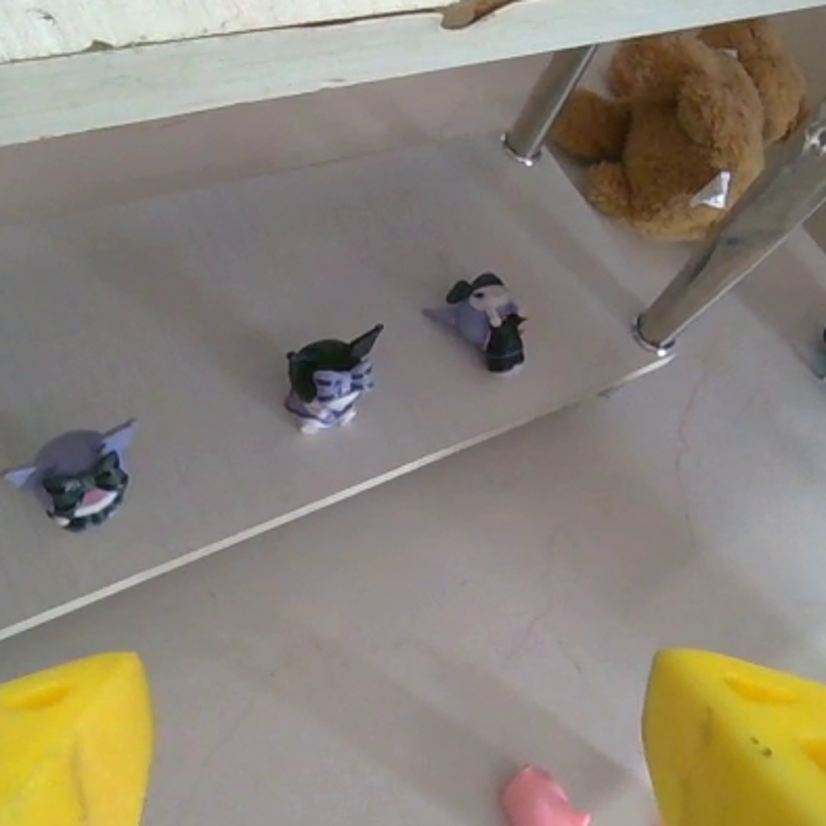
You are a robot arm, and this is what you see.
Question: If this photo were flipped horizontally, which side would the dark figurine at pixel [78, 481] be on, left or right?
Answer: Right.

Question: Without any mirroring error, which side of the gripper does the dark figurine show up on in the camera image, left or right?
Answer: Left.

